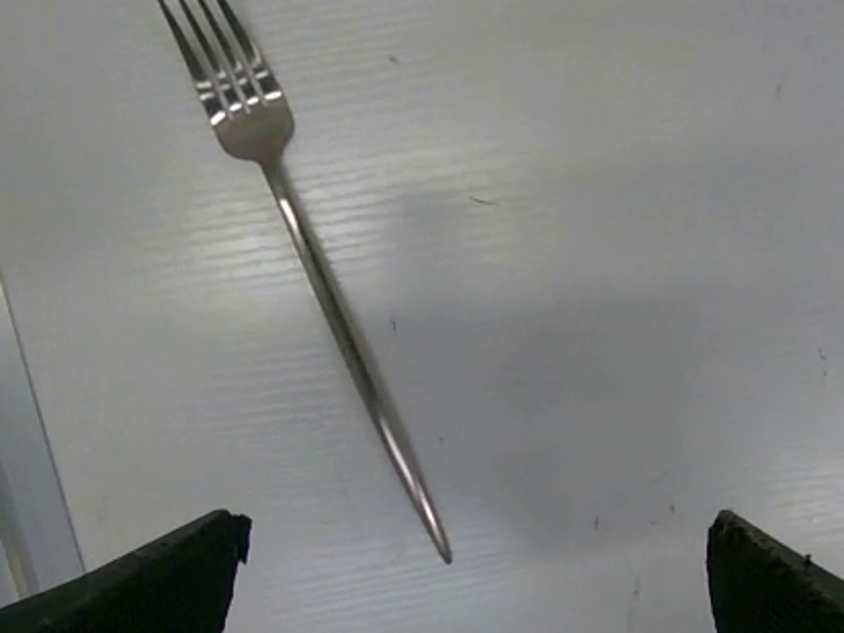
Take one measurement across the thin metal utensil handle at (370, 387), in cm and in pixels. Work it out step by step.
True size ≈ 16.2 cm
Endpoints: (269, 167), (450, 559)
Size in the image = √((450 - 269)² + (559 - 167)²) = 432 px
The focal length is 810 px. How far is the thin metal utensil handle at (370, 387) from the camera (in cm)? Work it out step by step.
Depth = focal length × true size / size in the image = 810 × 16.2 / 432 = 30.4 cm
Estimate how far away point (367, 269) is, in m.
0.295
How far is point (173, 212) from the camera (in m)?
0.284
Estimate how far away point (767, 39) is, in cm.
28.8
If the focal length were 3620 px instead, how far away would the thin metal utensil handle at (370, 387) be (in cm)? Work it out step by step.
Depth = focal length × true size / size in the image = 3620 × 16.2 / 432 = 135.8 cm
